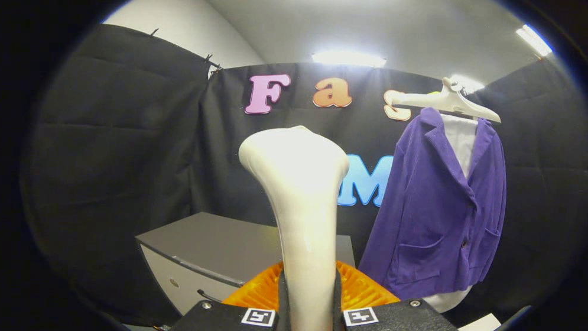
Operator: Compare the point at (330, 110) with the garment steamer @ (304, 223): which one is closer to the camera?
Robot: That would be the garment steamer @ (304, 223).
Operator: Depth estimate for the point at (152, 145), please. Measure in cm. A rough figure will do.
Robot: About 79 centimetres.
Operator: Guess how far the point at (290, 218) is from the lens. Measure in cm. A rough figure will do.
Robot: Approximately 12 centimetres.
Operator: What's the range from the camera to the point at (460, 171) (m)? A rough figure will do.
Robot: That's 0.34 metres.
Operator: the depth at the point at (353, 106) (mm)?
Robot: 1041 millimetres from the camera.
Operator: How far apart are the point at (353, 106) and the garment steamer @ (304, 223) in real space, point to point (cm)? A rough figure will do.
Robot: Just about 108 centimetres.
